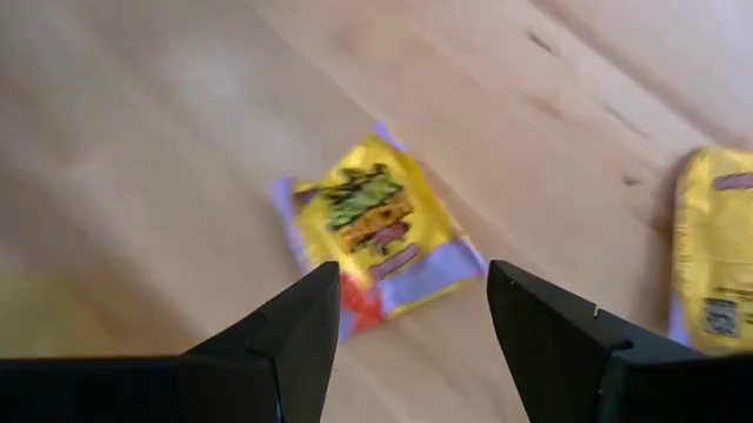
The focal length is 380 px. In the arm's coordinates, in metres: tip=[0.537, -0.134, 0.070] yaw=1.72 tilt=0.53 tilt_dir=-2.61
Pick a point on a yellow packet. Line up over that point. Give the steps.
Yellow packet: at (373, 240)
Where the gripper would land: (437, 271)
Offset right in the picture ≈ -0.027 m
Offset up in the picture ≈ 0.013 m
Picture right, in the arm's axes = (cos(yaw), sin(yaw)) = (cos(1.72), sin(1.72)) = (-0.149, 0.989)
Picture up, in the arm's axes = (-sin(yaw), cos(yaw)) = (-0.989, -0.149)
Move = offset right × picture right + offset up × picture up = -0.027 × (-0.149, 0.989) + 0.013 × (-0.989, -0.149) = (-0.009, -0.029) m
Target = tip + move = (0.537, -0.134) + (-0.009, -0.029) = (0.528, -0.163) m
Distance to move = √((-0.009)² + (-0.029)²) = 0.030 m
Lined up before moving (within 0.02 m)? 0.030 ≥ 0.02, so no
